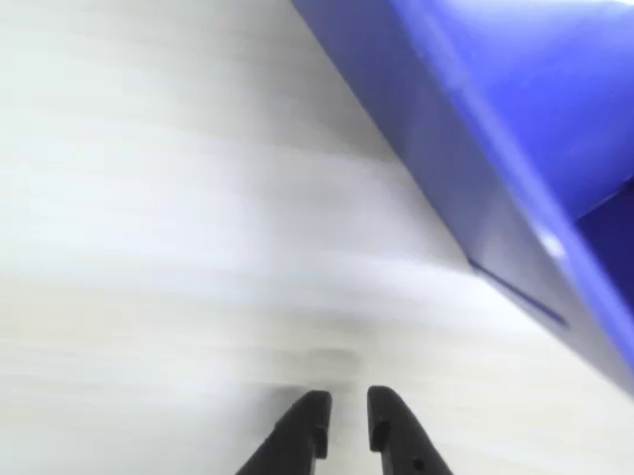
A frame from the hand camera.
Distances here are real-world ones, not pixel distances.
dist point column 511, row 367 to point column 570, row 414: 2.4cm
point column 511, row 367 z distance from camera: 13.0cm
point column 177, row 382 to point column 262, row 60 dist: 10.9cm
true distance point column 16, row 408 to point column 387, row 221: 13.4cm
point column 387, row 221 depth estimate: 13.4cm
